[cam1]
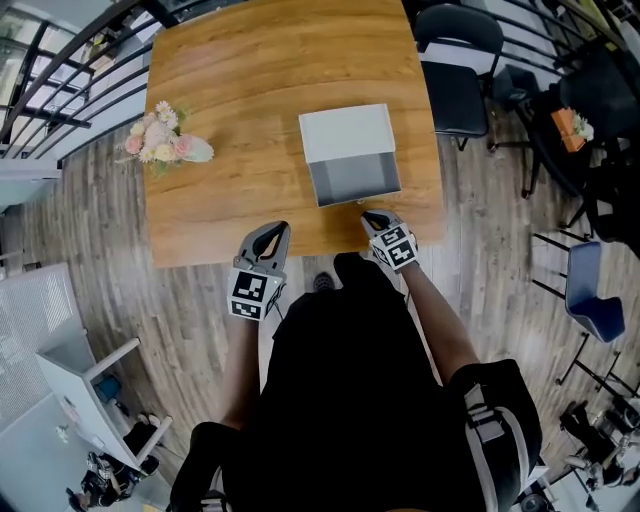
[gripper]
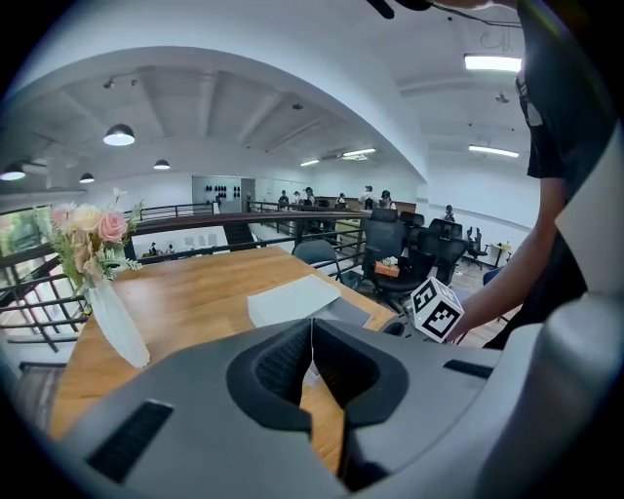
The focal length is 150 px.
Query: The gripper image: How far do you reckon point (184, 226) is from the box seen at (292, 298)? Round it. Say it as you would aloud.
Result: thirty-four inches
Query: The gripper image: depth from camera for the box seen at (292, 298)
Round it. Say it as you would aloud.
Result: sixteen inches
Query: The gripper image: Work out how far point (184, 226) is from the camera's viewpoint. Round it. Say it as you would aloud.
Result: twenty-nine inches
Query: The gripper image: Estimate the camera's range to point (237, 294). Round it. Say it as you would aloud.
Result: twenty inches
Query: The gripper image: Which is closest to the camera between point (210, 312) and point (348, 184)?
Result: point (210, 312)
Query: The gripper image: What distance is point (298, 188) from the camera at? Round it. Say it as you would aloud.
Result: two hundred sixty-seven inches
